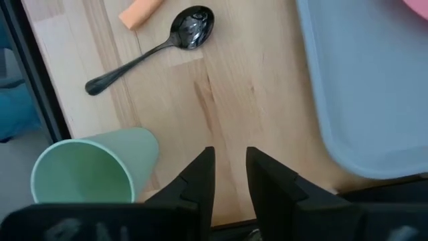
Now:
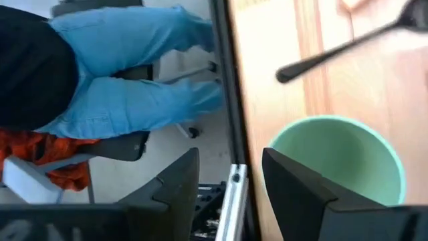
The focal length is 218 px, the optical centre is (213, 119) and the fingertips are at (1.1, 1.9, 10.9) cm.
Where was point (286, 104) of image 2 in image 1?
[99, 114]
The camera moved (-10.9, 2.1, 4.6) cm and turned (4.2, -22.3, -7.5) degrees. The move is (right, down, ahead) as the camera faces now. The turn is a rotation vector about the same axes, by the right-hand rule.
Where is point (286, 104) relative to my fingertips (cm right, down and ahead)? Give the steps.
Same point in image 1: (99, 114)
Lens distortion: small
Without the rotation = (99, 114) rotated by (-4.2, 22.3, 7.5) degrees = (193, 122)
Parallax in x = 193 − 286 = -93 px
Pixels from centre = 193 − 213 = -20 px
Depth = (focal length × move right − pixels from centre × move ahead) ÷ parallax = (218 × (-10.9) − (-20) × 4.6) ÷ (-93) = (-2376.2 − (-92)) ÷ (-93) = -2284.2 ÷ (-93) = 24.6 cm
Right of the camera = (x − centre x) × depth ÷ focal length = (286 − 213) × 24.6 ÷ 218 = 8.2 cm
Down from the camera = (y − centre y) × depth ÷ focal length = (104 − 119) × 24.6 ÷ 218 = -1.7 cm
From the fingertips = (right, down, depth) − fingertips = (8.2, -1.7, 24.6) − (1.1, 1.9, 10.9) = (7.1, -3.6, 13.7) cm
Between the fingers? no
